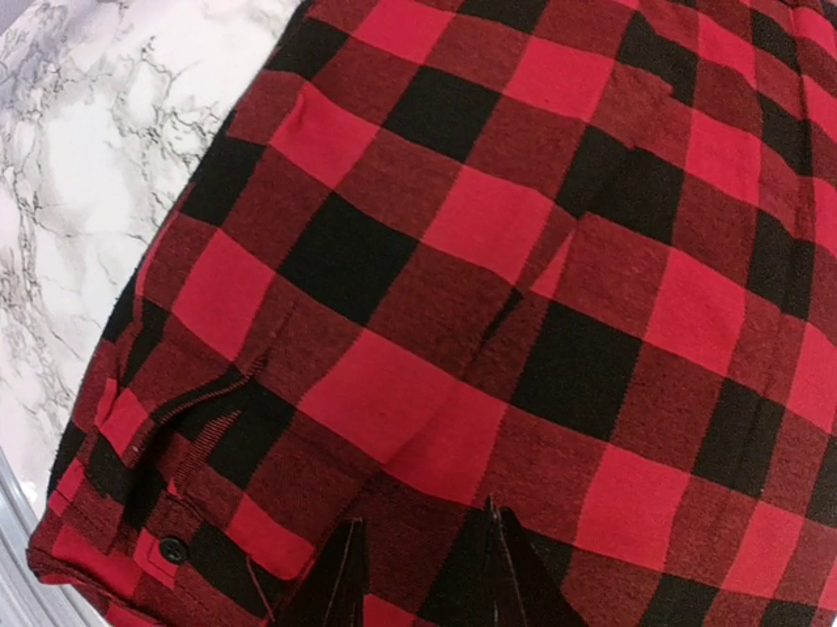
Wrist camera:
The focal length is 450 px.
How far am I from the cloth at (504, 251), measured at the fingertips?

0.105 meters

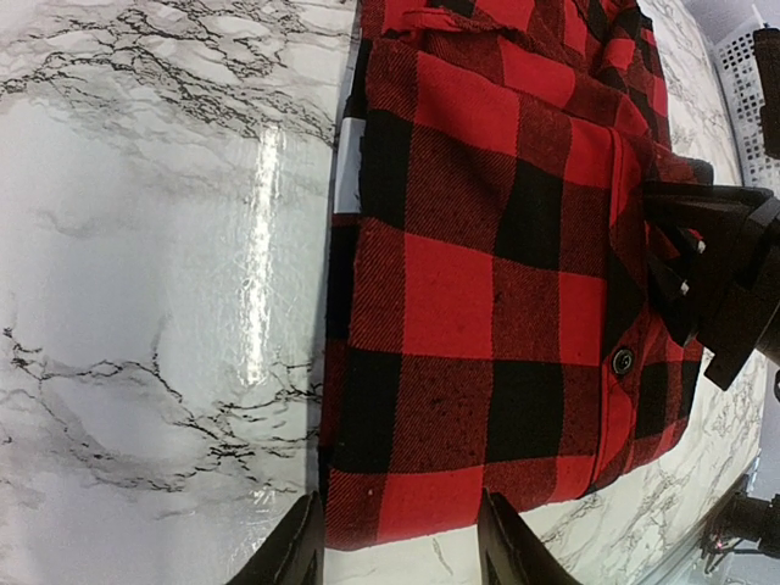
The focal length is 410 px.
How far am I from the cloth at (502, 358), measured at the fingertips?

0.072 meters

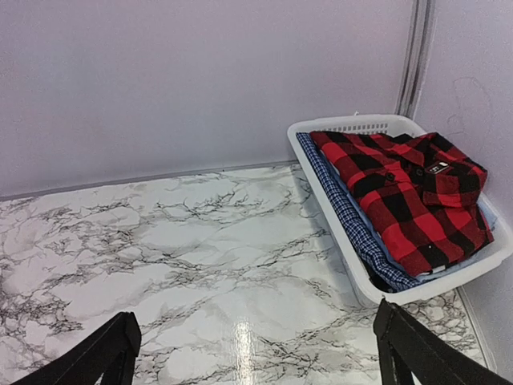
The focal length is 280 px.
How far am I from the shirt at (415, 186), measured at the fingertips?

0.345 meters

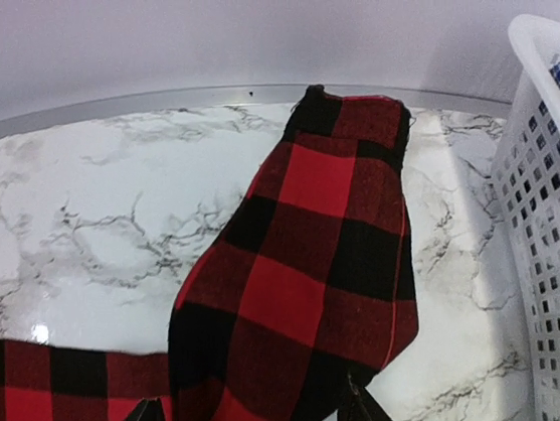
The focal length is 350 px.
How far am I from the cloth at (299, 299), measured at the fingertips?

0.084 meters

